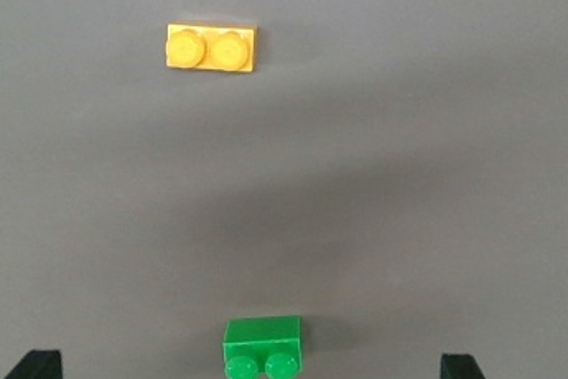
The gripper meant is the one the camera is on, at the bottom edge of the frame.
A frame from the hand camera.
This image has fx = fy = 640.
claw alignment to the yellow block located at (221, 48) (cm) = left by 4.3; up by 9.1
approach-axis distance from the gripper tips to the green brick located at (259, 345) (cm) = 34.1
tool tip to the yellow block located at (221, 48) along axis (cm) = 30.4
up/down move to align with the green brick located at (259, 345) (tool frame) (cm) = down by 14.6
